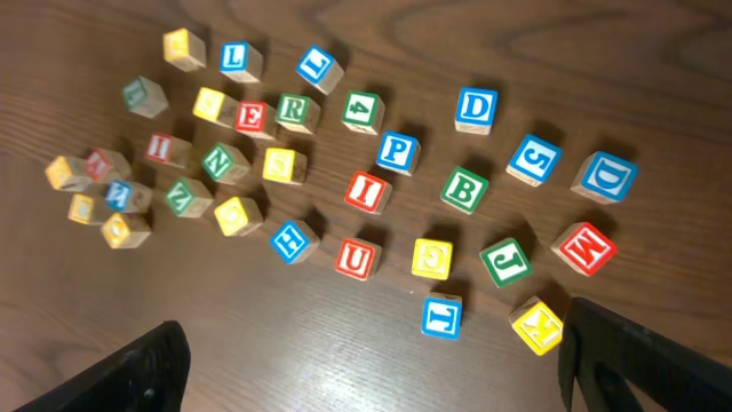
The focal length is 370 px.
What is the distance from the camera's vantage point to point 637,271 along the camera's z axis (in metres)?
0.293

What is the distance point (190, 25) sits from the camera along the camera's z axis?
1.423 feet

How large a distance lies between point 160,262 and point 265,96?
222 millimetres

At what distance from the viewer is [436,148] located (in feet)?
1.130

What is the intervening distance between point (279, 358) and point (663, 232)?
357 millimetres

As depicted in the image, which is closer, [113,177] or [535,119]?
[535,119]

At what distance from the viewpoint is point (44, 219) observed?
0.474 m

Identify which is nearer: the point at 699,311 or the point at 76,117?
the point at 699,311

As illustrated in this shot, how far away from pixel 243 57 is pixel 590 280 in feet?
1.247

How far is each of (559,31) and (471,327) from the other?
0.271 m

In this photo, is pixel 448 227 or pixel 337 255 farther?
pixel 337 255

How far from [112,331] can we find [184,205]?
7.54 inches

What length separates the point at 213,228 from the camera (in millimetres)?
403

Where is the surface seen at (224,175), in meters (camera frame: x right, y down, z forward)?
(-0.138, -0.029, 0.373)

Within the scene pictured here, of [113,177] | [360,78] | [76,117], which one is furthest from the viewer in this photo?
[76,117]

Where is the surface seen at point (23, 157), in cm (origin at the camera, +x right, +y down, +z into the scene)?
(-45.4, -6.3, 49.3)

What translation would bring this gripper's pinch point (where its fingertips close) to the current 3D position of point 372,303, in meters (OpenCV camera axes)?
(0.010, 0.059, 0.255)

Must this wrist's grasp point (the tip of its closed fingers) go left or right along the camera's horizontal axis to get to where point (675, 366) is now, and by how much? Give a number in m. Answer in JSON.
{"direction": "right", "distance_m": 0.052}

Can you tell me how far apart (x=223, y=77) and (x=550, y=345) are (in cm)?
41.2

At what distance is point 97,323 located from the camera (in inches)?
17.25

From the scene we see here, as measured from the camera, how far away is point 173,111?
431mm

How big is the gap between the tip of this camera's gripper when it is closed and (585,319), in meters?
0.053

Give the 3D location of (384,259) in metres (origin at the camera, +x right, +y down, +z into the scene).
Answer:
(0.021, 0.052, 0.350)

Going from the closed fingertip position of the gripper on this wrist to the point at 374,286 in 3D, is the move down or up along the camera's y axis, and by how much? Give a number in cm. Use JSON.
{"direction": "down", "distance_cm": 4.3}

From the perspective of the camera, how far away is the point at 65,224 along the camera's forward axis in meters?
0.463

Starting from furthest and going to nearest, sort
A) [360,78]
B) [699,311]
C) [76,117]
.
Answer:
[76,117] > [360,78] > [699,311]

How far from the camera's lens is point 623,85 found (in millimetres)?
306
